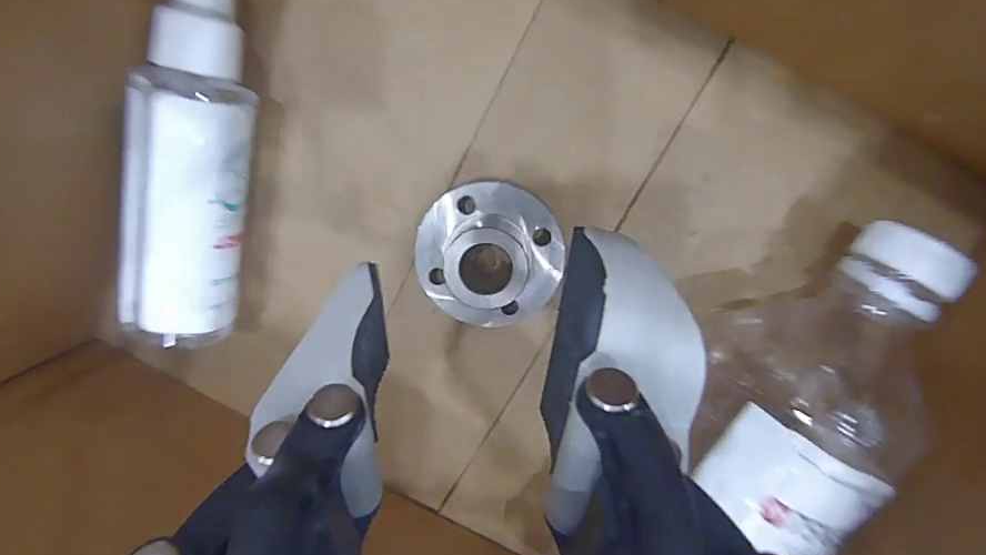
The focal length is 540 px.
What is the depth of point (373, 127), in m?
0.19
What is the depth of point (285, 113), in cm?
19.6
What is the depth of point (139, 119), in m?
0.17
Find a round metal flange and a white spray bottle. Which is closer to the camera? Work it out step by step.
Round metal flange: pixel (488, 260), depth ≈ 19.6 cm
White spray bottle: pixel (190, 198), depth ≈ 17.3 cm
Depths: 17.3 < 19.6
Closer to the camera: white spray bottle
